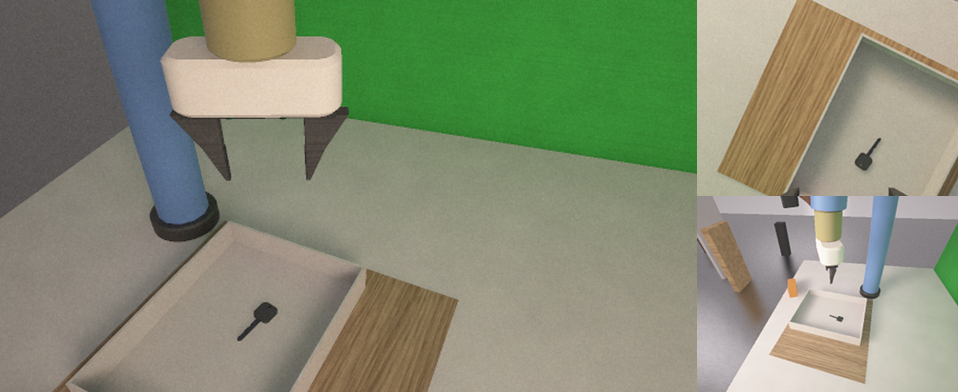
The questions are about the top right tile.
(1) Is the tray at (895, 113) in excess of 20 centimeters from the lens? Reply YES or NO.
Solution: YES
(2) Give me the depth of the key at (866, 158). [cm] A rough figure will do. Tell me briefly.
Solution: It's roughly 38 centimeters from the lens.
(3) Depth estimate for the spot at pixel (917, 86), please. [cm] A rough figure will do. Tell me briefly.
Solution: That's 37 centimeters.
(4) In this picture, how far from the camera is the spot at pixel (736, 186)? [cm] A rough figure will do. Tell me briefly.
Solution: I'd say 40 centimeters.
